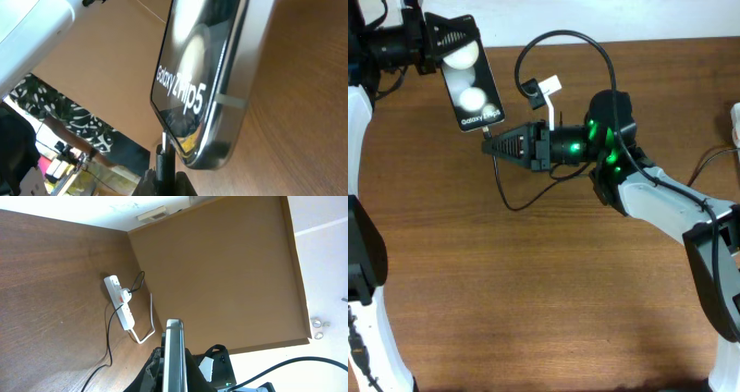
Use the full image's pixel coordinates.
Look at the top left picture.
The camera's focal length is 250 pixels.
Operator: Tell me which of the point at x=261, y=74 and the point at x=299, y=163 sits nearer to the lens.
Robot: point at x=299, y=163
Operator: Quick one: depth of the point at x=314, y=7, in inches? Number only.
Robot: 21.5
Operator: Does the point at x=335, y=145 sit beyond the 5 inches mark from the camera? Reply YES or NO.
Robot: YES
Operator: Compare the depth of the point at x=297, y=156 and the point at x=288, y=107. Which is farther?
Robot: point at x=288, y=107
